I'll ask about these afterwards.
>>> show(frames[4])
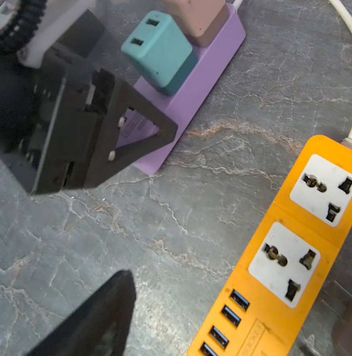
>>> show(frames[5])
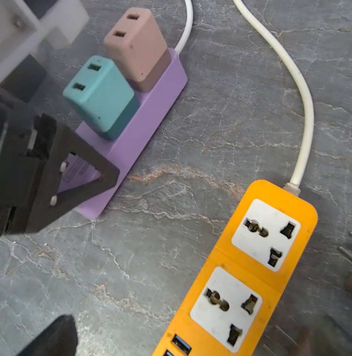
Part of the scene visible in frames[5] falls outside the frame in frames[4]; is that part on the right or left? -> Right.
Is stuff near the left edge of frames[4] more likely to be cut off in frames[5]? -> Yes.
